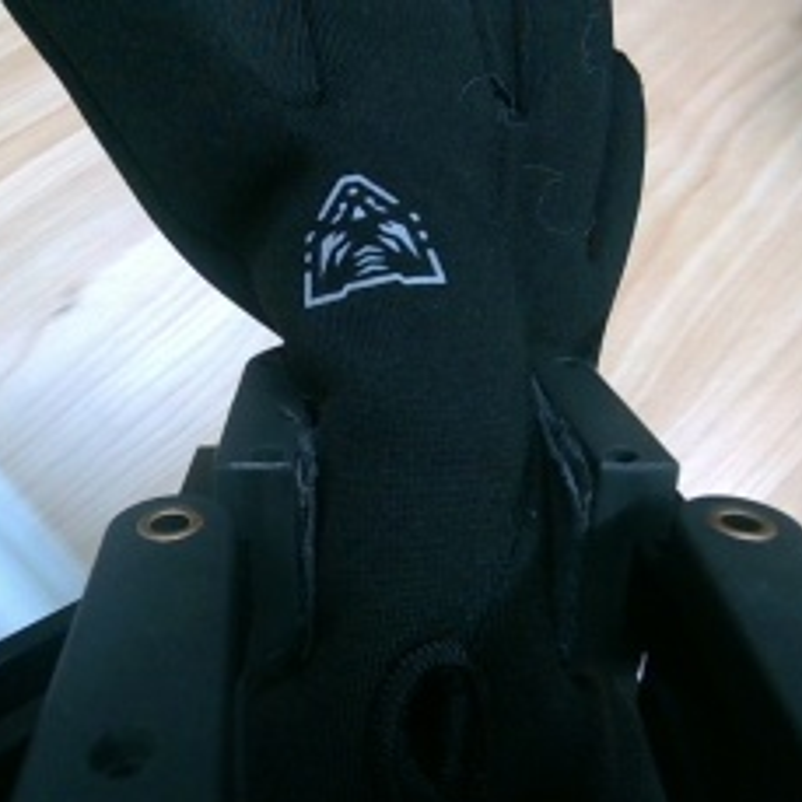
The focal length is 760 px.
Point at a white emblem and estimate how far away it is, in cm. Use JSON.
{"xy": [372, 246], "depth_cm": 10.0}
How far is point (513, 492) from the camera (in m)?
0.09
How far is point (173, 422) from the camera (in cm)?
25.6
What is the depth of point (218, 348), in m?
0.27
